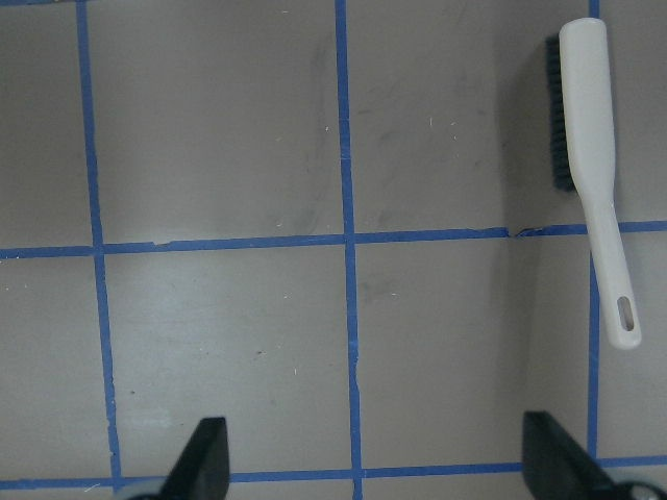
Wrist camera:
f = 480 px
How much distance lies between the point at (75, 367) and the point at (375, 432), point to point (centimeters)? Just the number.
30.8
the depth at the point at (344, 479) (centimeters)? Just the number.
49.1
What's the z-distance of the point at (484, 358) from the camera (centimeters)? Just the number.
47.9
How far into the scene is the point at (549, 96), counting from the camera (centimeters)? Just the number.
45.5
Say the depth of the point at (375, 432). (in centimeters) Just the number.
48.7
